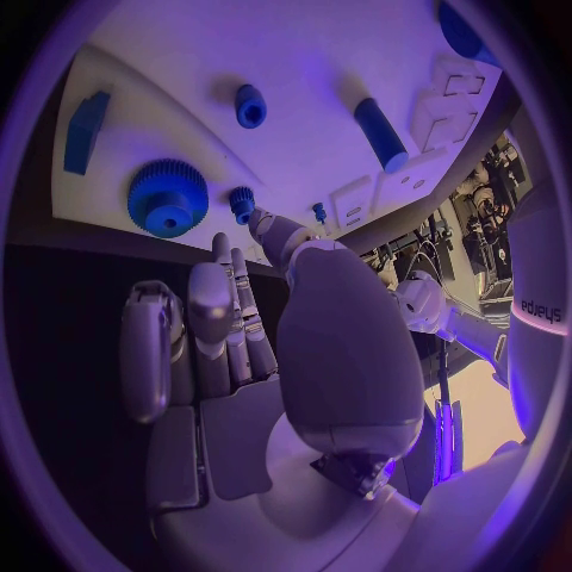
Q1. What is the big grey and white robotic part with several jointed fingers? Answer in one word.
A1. Hand

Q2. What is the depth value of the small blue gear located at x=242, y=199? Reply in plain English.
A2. Roughly 12.5cm from the viewpoint.

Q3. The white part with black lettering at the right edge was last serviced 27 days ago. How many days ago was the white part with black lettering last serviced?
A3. It was last serviced 27 days ago.

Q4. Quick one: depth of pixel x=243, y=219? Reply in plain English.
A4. Roughly 13.1cm from the viewpoint.

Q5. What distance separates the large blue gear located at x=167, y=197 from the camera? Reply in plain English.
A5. Around 8.2cm.

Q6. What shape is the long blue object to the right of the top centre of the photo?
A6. It is a cylinder.

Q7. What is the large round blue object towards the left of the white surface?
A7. It is a gear.

